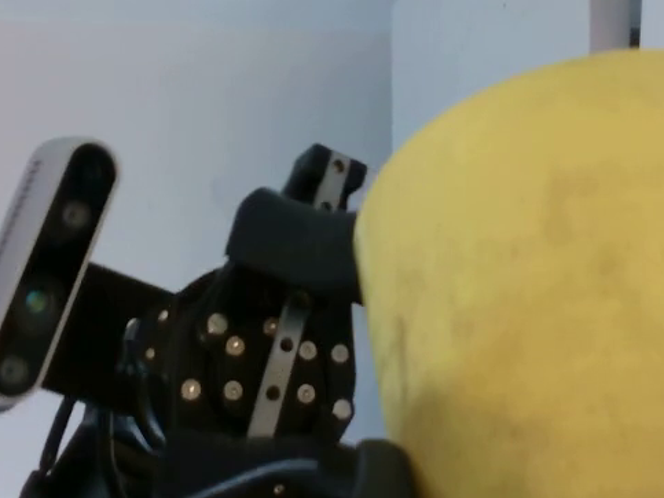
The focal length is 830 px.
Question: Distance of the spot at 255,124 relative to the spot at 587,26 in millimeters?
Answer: About 640 mm, straight-line.

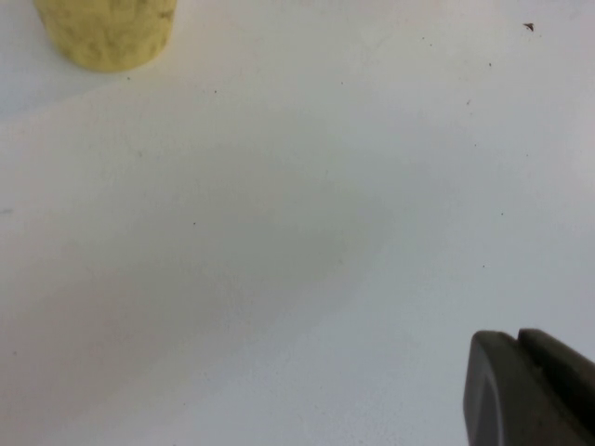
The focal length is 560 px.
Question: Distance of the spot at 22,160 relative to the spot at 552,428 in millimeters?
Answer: About 245 mm, straight-line.

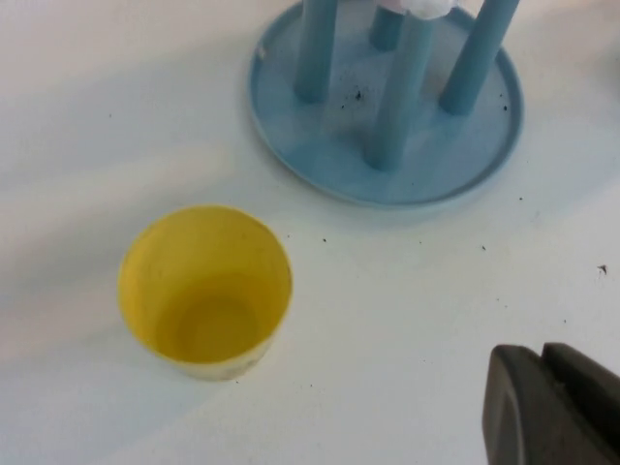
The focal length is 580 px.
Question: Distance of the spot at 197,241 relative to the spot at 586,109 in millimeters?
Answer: About 301 mm, straight-line.

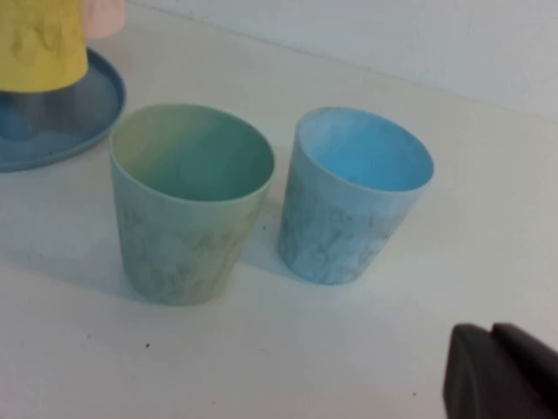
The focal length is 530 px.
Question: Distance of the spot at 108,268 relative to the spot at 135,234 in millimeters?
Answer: About 63 mm, straight-line.

